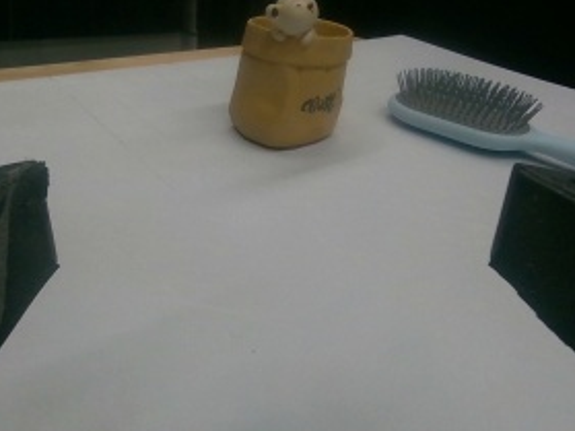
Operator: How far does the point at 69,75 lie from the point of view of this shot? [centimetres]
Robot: Around 40cm
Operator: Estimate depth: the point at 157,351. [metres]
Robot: Around 0.16m
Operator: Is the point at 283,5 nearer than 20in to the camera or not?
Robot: Yes
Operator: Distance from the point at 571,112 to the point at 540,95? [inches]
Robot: Around 2in
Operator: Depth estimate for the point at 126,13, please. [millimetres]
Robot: Around 1627mm
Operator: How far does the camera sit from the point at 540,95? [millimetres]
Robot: Around 514mm
